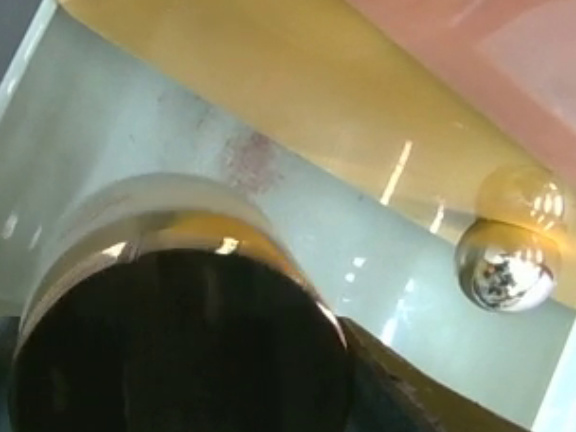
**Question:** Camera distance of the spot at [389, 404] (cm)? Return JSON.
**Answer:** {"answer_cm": 10.5}

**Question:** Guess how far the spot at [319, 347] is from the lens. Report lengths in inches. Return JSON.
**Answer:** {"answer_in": 4.8}

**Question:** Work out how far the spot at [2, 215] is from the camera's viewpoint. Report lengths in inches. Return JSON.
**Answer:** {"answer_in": 5.9}

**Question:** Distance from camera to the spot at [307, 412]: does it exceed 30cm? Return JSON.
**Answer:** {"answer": false}

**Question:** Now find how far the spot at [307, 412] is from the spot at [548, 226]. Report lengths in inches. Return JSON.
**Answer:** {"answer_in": 2.8}

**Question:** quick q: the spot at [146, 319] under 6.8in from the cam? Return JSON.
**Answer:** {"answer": true}

